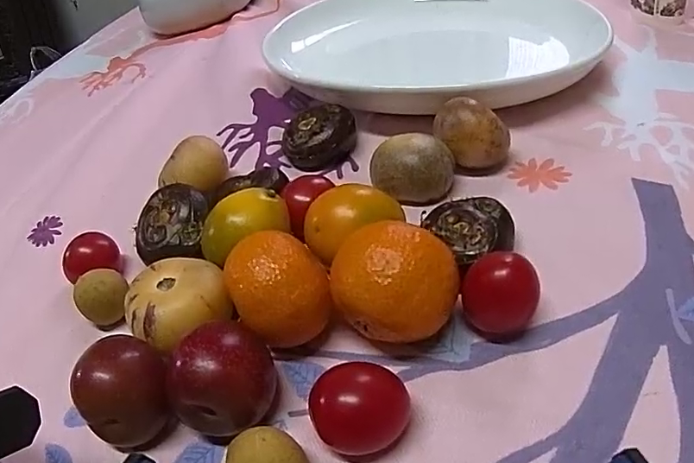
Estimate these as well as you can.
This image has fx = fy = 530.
**Hey, how wide's the red cherry tomato at (360,402)?
A: 0.7 inches
B: 1.3 inches**
B: 1.3 inches

**Okay, the red cherry tomato at (360,402) versus the white plate: which one's closer to the camera?
A: the red cherry tomato
B: the white plate**
A: the red cherry tomato

**The tan fruit at (173,296) — depth?
A: 4.1 inches
B: 7.6 inches
C: 2.2 inches
D: 14.1 inches**
B: 7.6 inches

